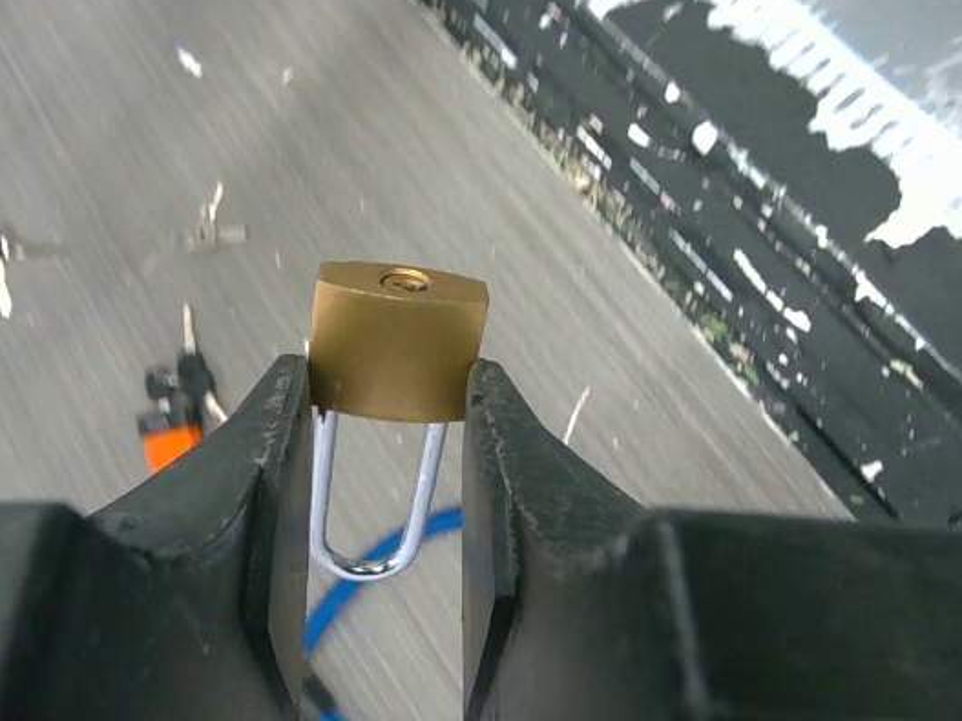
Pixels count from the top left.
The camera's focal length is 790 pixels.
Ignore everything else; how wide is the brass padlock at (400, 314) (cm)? 2.9
